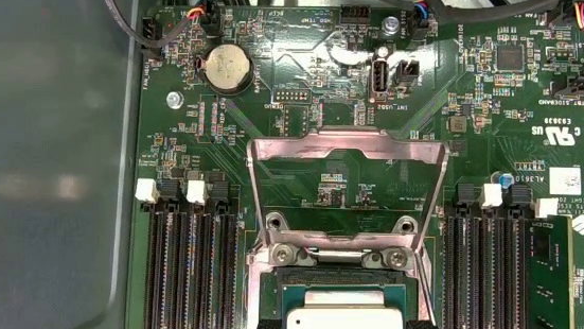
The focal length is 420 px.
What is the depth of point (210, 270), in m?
0.176
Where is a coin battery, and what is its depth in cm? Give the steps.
Position in the image: (228, 66)
Opposite edges: (210, 51), (246, 87)
Size in the image = sqrt((246 - 210)^2 + (87 - 51)^2) = 51 px
Real size: about 2.2 cm
Distance from the camera = focal length * real size / size in the image = 420 * 2.2 / 51 = 18.1 cm
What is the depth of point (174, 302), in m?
0.175
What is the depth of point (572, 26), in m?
0.182
